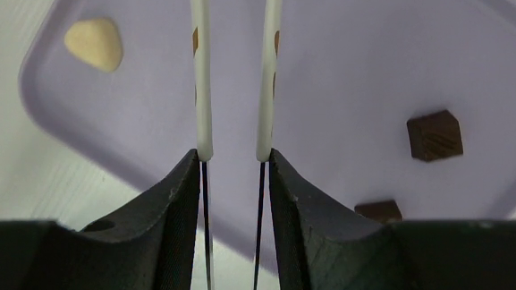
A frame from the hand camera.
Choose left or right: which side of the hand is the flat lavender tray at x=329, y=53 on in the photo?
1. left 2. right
2
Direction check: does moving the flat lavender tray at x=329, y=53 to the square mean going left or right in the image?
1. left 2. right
2
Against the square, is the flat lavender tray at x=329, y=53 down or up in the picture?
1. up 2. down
1
